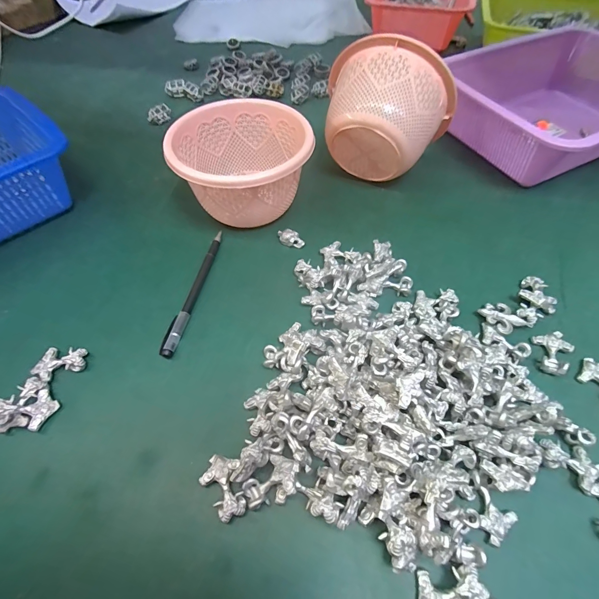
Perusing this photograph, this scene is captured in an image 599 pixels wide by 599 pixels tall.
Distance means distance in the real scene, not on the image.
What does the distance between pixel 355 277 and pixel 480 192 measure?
0.711ft

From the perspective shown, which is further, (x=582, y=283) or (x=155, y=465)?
(x=582, y=283)

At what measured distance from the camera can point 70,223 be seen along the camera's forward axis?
398mm

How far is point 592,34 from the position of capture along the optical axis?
1.602ft

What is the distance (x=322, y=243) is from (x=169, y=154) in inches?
7.01

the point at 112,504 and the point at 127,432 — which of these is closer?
the point at 112,504

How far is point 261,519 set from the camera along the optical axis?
234mm

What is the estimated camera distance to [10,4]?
0.683m

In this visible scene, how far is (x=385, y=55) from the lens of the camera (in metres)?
0.347

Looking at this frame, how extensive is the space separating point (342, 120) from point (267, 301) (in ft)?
0.703

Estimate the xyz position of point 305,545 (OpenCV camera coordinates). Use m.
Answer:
(0.004, 0.162, 0.225)

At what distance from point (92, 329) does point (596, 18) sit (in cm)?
89.4

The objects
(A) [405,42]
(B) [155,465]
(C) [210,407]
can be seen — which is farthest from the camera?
(A) [405,42]

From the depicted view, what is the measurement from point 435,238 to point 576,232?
6.27 inches

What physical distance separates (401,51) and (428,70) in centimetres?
3.4

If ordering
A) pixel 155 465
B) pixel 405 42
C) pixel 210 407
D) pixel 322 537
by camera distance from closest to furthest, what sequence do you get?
1. pixel 322 537
2. pixel 155 465
3. pixel 210 407
4. pixel 405 42

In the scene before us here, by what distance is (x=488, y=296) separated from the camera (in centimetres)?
33.2

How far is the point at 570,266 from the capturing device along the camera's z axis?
35.6cm

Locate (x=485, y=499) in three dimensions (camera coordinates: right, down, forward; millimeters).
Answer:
(127, 137, 234)

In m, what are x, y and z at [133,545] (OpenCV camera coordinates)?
(-0.108, 0.160, 0.222)

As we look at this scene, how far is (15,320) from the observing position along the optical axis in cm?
31.9

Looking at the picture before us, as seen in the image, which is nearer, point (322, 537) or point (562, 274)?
point (322, 537)

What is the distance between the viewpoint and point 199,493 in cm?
24.1
